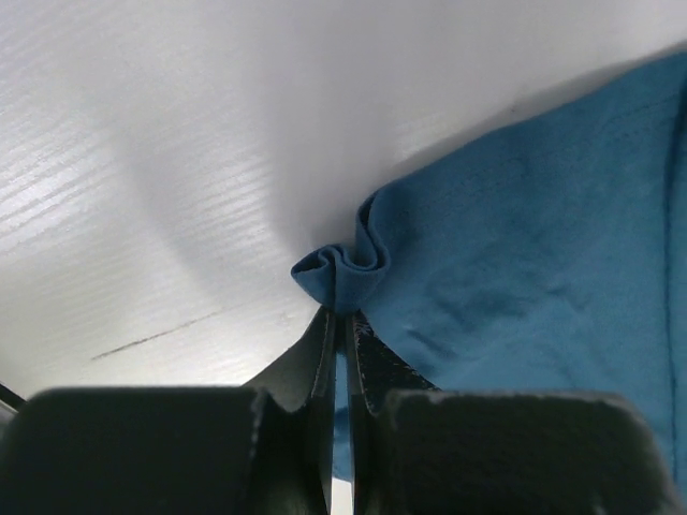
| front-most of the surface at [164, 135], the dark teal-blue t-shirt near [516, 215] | the surface at [164, 135] |
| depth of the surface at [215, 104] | 4 inches |
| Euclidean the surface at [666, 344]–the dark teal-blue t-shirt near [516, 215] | 4 inches |
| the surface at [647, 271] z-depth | 6 inches |
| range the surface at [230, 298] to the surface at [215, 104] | 3 inches |
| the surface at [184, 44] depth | 4 inches |
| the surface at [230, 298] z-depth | 6 inches |
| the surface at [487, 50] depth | 4 inches |
